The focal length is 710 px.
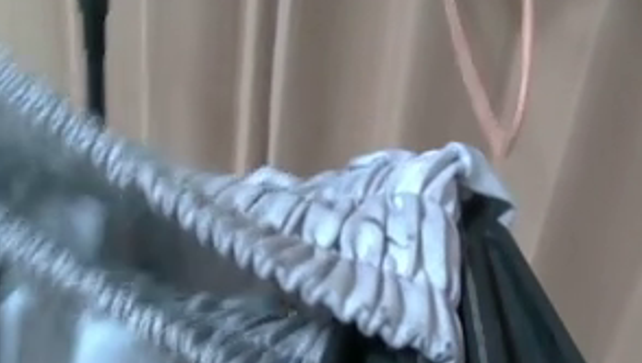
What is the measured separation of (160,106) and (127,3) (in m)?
0.135

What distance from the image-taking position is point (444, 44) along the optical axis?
71.8 centimetres

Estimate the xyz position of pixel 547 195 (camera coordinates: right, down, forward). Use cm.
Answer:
(22.6, 1.4, 69.2)

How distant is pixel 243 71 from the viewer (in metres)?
0.873

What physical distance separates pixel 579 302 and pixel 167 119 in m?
0.590

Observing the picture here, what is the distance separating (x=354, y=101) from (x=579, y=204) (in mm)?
262

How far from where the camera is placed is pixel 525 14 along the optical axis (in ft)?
2.118

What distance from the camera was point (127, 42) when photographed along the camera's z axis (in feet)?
3.250

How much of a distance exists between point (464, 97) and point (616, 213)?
7.42 inches

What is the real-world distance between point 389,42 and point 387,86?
46mm

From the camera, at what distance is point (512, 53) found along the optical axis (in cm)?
66.4

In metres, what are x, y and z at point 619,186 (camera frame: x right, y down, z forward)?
(0.282, 0.005, 0.651)

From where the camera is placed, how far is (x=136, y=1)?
0.951 metres

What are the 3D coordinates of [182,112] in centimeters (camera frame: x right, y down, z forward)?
(-17.9, -8.8, 97.5)

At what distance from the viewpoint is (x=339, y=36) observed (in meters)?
0.775

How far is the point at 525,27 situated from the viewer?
654 millimetres

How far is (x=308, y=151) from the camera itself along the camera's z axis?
0.864m

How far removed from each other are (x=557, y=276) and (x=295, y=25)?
397 mm
